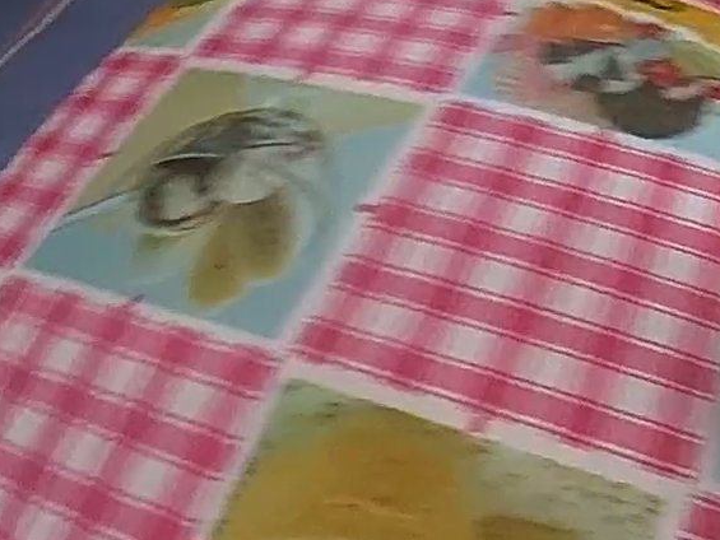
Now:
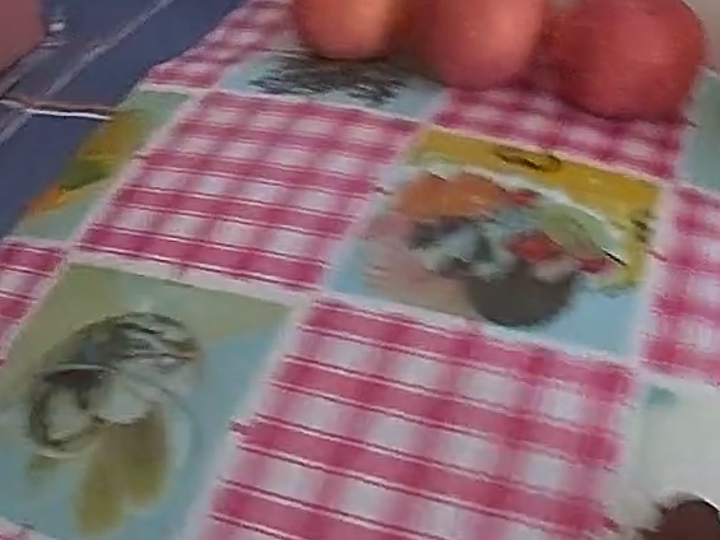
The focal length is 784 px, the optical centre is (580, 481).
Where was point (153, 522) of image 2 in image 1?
[273, 292]
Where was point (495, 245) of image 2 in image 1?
[624, 66]
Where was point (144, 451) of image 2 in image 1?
[265, 229]
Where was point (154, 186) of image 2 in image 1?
[275, 3]
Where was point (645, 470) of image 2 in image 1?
out of view
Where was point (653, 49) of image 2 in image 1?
out of view
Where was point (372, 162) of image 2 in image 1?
out of view
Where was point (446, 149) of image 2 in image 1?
out of view
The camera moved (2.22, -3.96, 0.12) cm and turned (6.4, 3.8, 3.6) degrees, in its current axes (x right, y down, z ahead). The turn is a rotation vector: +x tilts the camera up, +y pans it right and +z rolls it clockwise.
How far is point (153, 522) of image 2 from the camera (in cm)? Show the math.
Match in image 1: (273, 292)
Lens distortion: too large to triangulate
Depth: about 21.9 cm
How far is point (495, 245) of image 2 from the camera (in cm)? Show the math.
Match in image 1: (624, 66)
Lens distortion: too large to triangulate
Depth: about 29.5 cm
